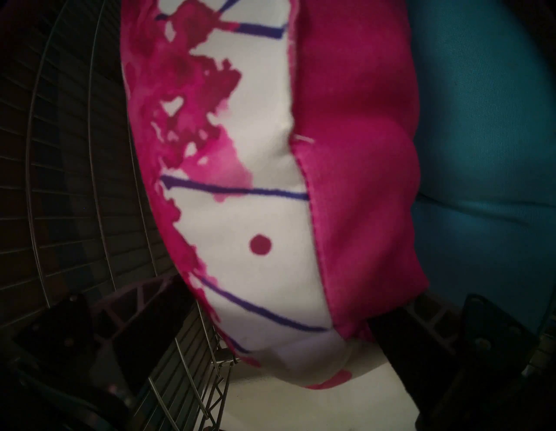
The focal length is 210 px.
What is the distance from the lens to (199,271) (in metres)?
0.062

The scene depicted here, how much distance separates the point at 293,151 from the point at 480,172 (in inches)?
4.56

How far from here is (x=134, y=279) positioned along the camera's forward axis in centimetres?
21.0

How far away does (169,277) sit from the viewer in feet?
0.279

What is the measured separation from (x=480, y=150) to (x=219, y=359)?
0.472m

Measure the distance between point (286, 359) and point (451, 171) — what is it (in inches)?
5.13

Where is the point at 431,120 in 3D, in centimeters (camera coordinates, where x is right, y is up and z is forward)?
(8.9, 5.4, 10.8)

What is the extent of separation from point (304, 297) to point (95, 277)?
19.4 cm

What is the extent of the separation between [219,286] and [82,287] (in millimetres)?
161

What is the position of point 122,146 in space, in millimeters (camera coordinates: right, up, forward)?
(-189, 83, 236)

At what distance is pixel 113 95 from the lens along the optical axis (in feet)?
0.726

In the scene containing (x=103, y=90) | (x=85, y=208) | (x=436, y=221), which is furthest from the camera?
(x=103, y=90)

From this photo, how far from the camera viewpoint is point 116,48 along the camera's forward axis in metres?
0.224

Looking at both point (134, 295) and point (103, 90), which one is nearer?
point (134, 295)

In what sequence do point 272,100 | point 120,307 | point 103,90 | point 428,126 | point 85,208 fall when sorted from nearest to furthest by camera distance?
point 272,100
point 120,307
point 428,126
point 85,208
point 103,90

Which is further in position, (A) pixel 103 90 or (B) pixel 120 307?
(A) pixel 103 90

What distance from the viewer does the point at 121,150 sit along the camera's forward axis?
0.231 meters

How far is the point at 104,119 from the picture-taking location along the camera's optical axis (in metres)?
0.203

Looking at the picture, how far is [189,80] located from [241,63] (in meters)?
0.014

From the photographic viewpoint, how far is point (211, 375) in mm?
326

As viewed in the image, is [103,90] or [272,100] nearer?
[272,100]

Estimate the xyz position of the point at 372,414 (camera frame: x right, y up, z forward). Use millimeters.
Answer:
(267, -558, 470)

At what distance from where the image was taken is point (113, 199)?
20.5 centimetres
